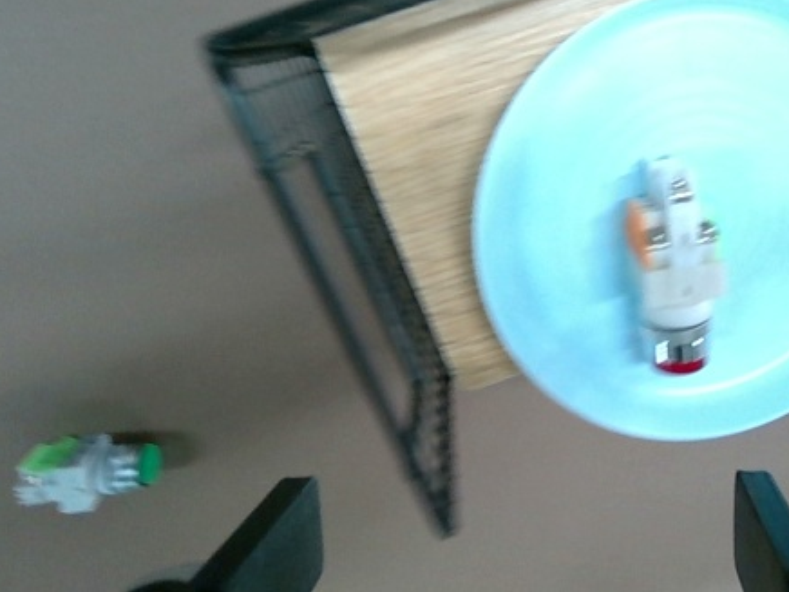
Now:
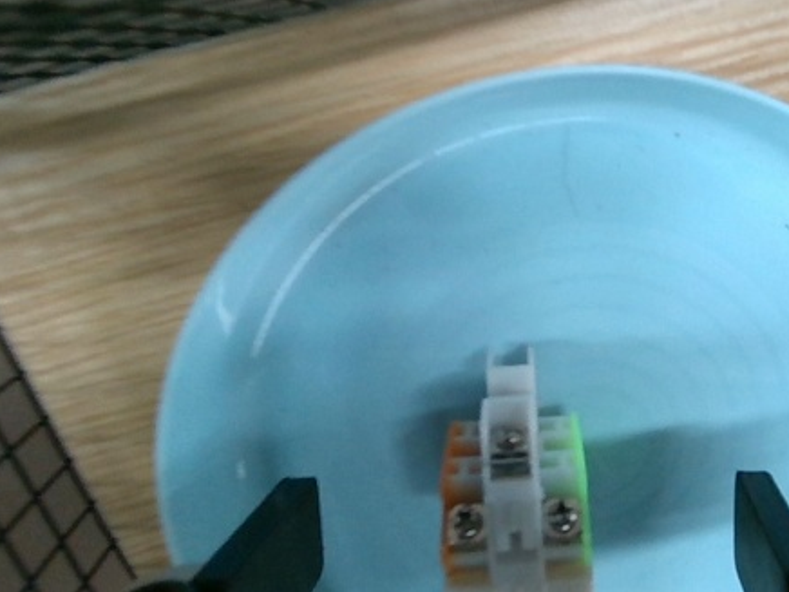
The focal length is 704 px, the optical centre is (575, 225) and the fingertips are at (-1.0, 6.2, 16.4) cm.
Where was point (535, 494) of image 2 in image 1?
[695, 211]
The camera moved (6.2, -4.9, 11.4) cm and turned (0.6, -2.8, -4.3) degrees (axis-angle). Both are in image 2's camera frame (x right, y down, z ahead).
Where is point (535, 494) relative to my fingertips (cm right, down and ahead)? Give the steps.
Match in image 1: (695, 211)
Lens distortion: small
Corrected for the turn = (695, 211) rotated by (-0.6, 2.8, 4.3) degrees = (731, 229)
Disparity in y = 229 - 494 = -265 px
Pixels from centre = 229 - 225 = 4 px
Depth = (focal length × move down - pixels from centre × move ahead) / disparity = (704 × (-4.9) - 4 × 11.4) / (-265) = (-3449.6 - 45.6) / (-265) = -3495.2 / (-265) = 13.2 cm
Right of the camera = (x - centre x) × depth / focal length = (535 - 575) × 13.2 / 704 = -0.8 cm
Down from the camera = (y - centre y) × depth / focal length = (494 - 225) × 13.2 / 704 = 5.0 cm
From the fingertips = (right, down, depth) - fingertips = (-0.8, 5.0, 13.2) - (-1.0, 6.2, 16.4) = (0.2, -1.2, -3.2) cm
Would closing now pinch that exact spot? maybe
